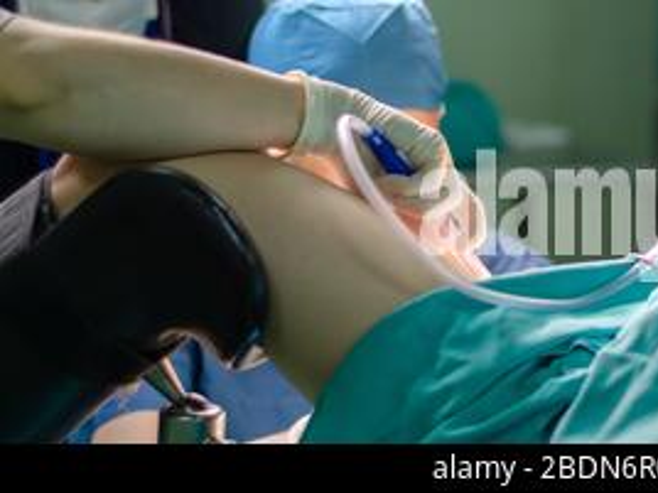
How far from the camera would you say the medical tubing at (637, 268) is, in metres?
~1.83 m.
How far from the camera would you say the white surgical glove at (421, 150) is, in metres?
~1.88 m.
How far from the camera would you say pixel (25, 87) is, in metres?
~1.73 m.
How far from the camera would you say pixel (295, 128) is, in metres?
~1.82 m.
